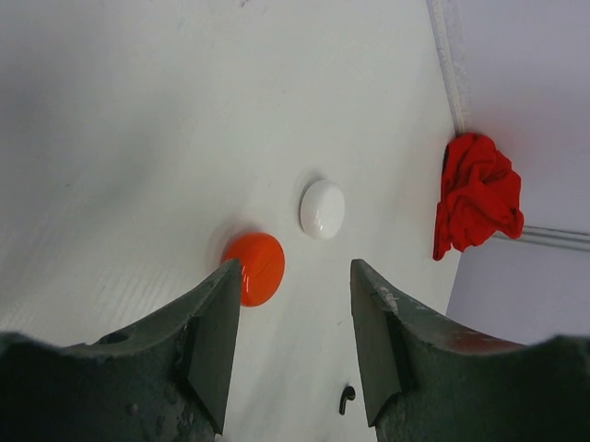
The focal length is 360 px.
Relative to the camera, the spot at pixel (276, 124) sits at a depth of 247 mm.
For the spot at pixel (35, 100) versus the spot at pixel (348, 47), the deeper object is the spot at pixel (348, 47).
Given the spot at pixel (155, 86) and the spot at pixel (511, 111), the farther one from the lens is the spot at pixel (511, 111).
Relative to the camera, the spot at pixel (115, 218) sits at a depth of 166 mm.
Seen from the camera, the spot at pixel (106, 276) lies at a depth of 167 mm.
